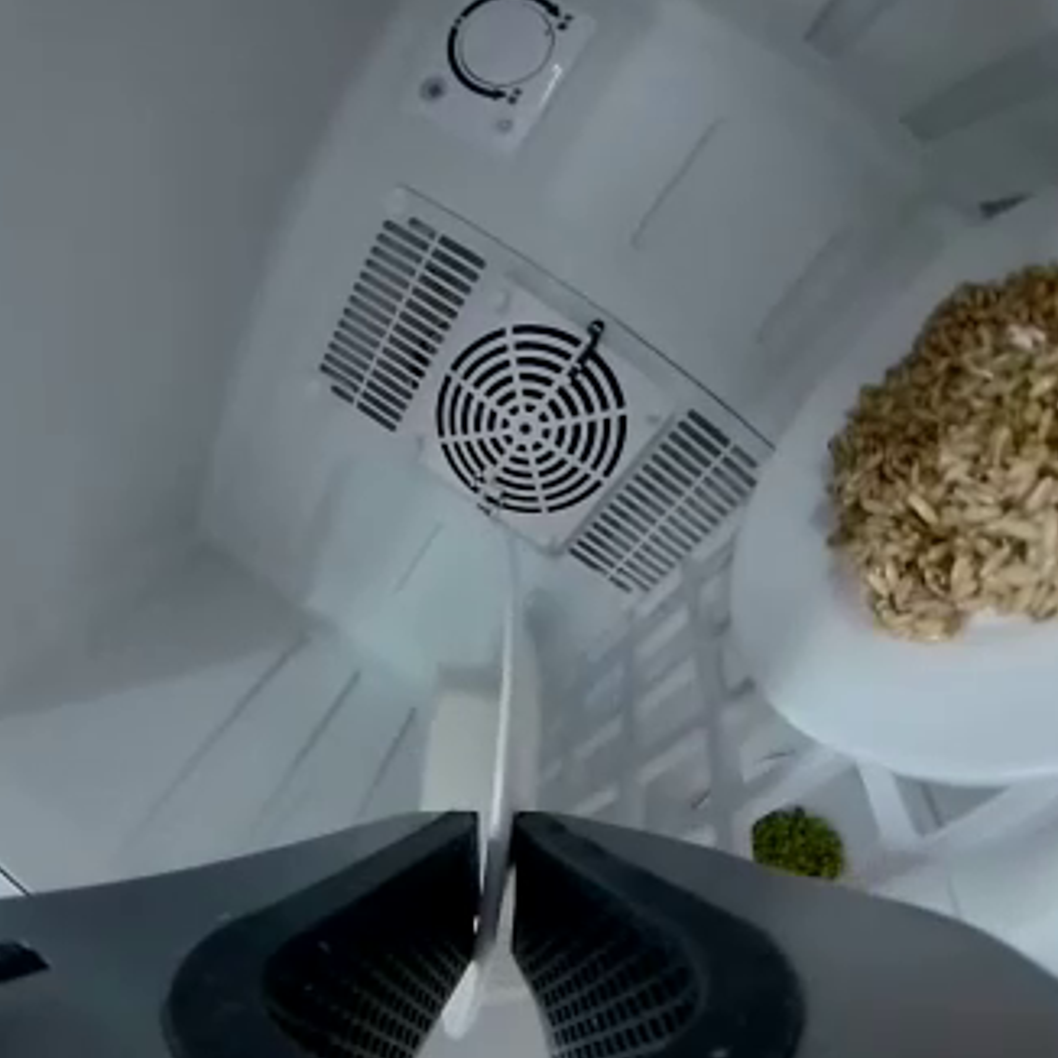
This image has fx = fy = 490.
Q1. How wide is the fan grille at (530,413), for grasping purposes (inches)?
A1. 3.1

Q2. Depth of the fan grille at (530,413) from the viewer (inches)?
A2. 7.6

